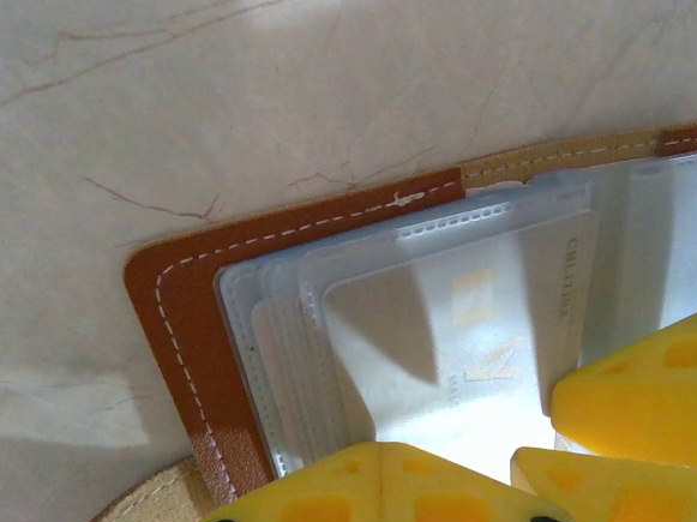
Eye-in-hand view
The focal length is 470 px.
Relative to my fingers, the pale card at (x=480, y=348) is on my right.
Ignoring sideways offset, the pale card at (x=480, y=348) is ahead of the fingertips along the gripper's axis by 1 cm.
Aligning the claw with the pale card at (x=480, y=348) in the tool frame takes 2 cm right and 2 cm up.
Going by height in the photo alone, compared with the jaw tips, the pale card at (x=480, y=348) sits higher.
